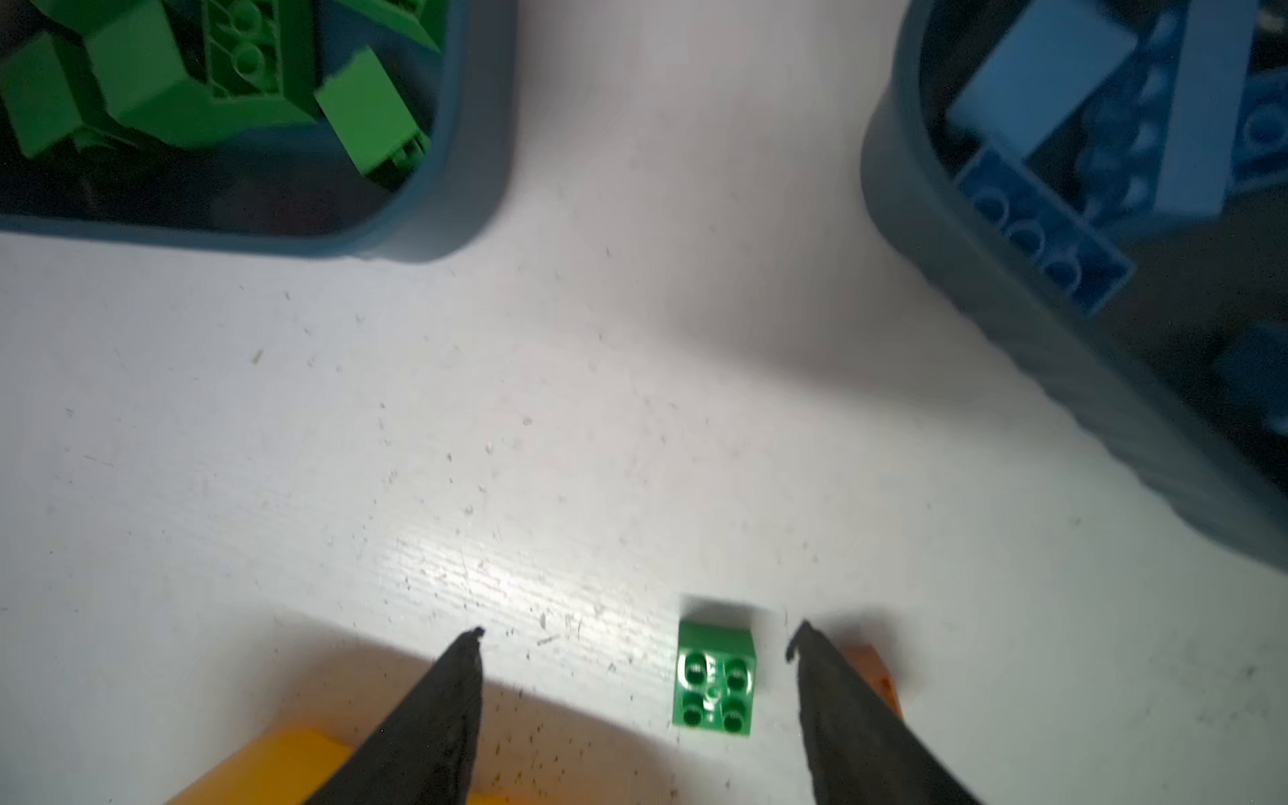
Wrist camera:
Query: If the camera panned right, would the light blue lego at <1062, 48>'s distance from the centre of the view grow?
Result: No
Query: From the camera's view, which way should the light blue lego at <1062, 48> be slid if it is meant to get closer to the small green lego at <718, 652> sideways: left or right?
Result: Left
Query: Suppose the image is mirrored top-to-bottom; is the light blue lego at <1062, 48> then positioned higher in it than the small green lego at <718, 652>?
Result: No
